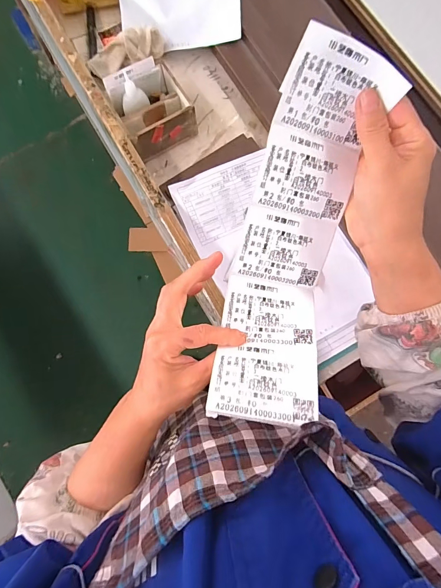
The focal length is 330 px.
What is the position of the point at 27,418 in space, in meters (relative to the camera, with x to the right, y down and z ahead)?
(-0.745, 0.481, 1.272)

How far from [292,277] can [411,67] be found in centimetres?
47.3

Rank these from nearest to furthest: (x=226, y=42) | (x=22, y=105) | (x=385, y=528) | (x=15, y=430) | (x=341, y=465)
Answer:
(x=385, y=528), (x=341, y=465), (x=226, y=42), (x=15, y=430), (x=22, y=105)

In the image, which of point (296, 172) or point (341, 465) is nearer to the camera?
point (341, 465)

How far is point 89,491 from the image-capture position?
29.0cm

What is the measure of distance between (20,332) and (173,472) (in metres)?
1.381

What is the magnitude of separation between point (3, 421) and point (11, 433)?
0.061 meters

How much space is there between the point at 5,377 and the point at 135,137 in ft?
4.054

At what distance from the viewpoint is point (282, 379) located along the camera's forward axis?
0.259 m

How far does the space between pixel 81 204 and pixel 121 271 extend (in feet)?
1.159

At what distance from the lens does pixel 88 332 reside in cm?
146.4

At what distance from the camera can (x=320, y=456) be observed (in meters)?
0.239

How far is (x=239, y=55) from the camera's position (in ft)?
1.810

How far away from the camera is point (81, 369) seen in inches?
56.00

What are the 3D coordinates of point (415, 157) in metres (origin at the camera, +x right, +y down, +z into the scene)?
(0.140, -0.098, 0.237)

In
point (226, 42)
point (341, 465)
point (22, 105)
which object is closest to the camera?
point (341, 465)

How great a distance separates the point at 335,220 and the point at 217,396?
17.9 cm

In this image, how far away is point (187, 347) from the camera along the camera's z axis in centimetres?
26.8

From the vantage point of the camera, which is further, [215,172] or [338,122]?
[215,172]

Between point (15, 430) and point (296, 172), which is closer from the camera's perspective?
point (296, 172)

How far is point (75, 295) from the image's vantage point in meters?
1.466

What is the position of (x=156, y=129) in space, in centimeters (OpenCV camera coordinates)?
(-9.5, -24.4, 48.8)

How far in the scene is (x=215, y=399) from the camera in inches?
9.64
